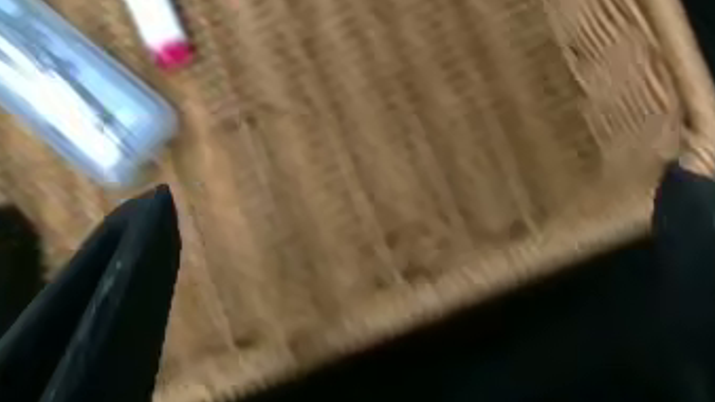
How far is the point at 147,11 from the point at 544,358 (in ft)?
0.614

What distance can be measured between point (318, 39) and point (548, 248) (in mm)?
119

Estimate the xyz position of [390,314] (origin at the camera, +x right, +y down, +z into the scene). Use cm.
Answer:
(0.9, 3.0, 18.2)

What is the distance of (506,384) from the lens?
0.244 meters

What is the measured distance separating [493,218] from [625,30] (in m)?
0.077

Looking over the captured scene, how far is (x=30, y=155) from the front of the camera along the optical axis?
0.239 m

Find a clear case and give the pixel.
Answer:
(5, 39)

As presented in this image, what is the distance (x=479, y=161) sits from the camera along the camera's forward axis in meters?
0.251

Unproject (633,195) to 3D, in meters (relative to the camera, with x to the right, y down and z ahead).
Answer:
(0.079, -0.001, 0.195)

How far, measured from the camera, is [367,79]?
25.3 cm

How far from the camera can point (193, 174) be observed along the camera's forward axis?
0.799 feet

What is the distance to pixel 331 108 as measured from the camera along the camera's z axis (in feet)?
0.822

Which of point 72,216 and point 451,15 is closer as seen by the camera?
point 72,216

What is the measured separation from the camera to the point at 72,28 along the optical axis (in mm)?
235

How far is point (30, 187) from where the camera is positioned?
238 mm

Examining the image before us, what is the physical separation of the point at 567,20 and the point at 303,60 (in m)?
0.096

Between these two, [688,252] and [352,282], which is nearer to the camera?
[688,252]

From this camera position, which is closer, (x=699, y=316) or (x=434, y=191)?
(x=699, y=316)
